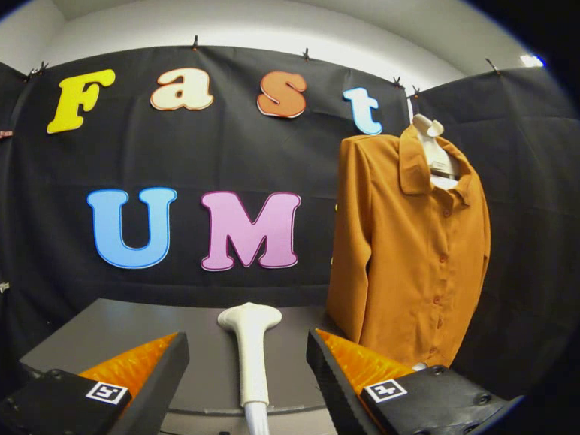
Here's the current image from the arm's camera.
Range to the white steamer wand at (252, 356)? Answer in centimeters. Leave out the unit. 28
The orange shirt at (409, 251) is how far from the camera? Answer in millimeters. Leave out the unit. 401
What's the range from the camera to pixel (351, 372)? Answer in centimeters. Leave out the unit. 9
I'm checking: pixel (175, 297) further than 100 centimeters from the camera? no
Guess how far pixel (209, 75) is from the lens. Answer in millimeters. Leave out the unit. 807
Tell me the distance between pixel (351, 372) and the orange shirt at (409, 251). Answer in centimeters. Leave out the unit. 36
